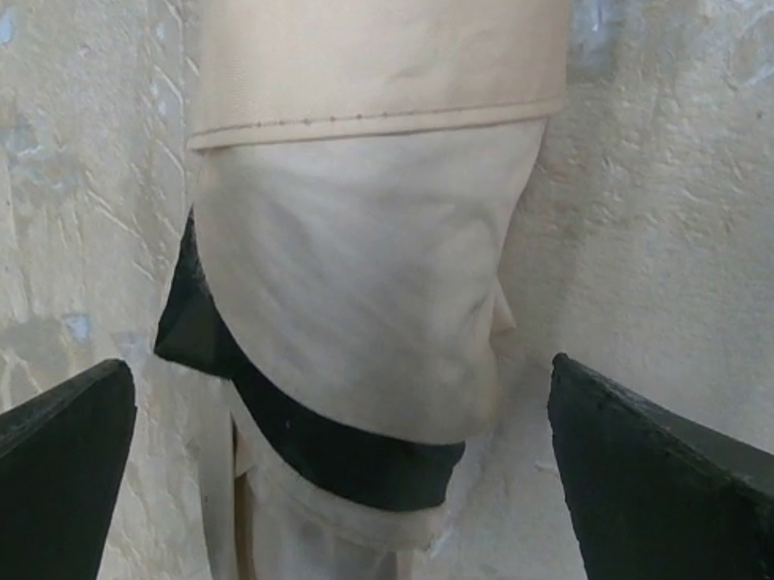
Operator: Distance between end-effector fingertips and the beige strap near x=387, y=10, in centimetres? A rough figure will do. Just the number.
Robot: 9
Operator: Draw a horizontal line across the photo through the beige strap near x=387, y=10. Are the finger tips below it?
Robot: yes
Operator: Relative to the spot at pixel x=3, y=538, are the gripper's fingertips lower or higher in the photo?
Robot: higher
